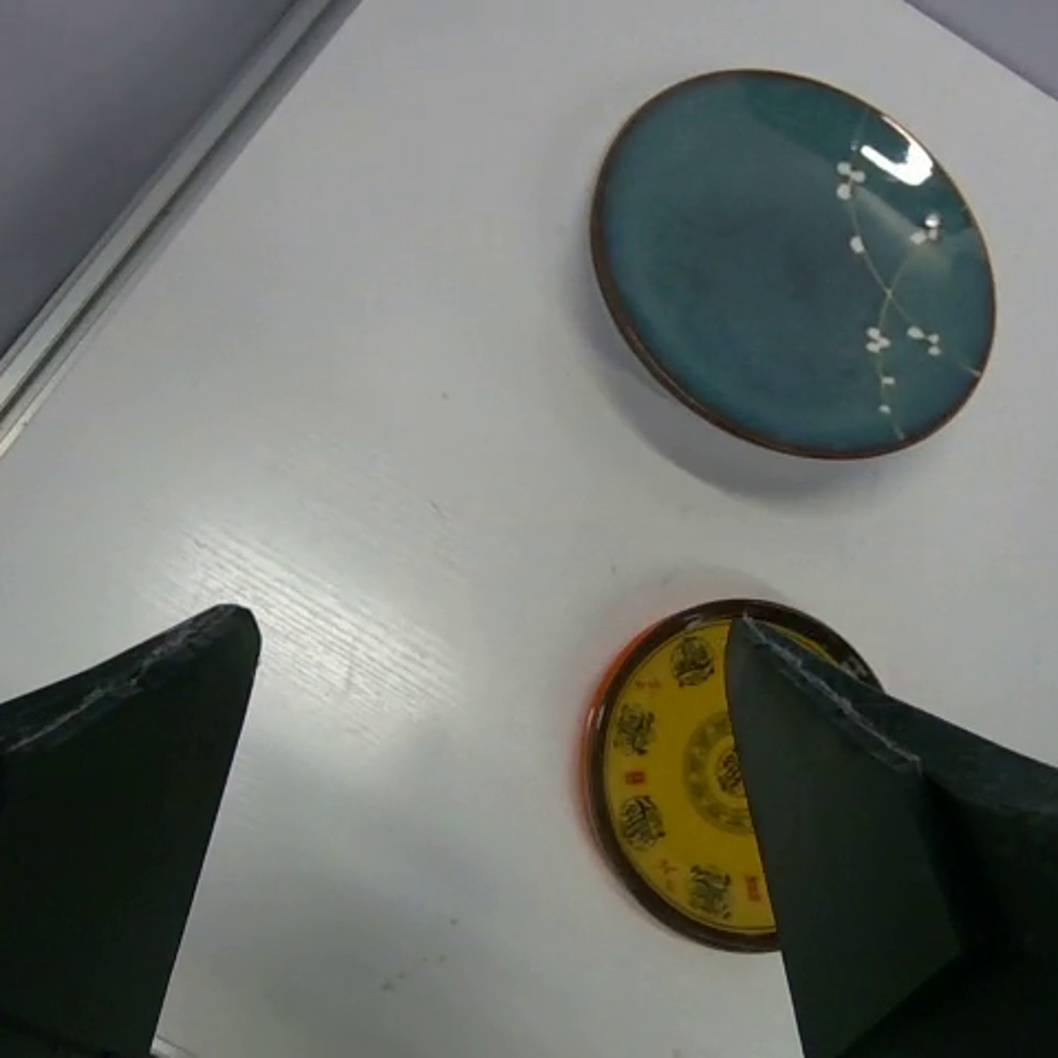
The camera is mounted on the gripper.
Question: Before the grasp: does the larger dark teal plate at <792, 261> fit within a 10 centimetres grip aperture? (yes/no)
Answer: no

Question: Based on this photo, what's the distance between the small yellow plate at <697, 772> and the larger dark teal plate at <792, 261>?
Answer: roughly 26.0 centimetres

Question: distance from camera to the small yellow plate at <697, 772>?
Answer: About 39.1 centimetres.

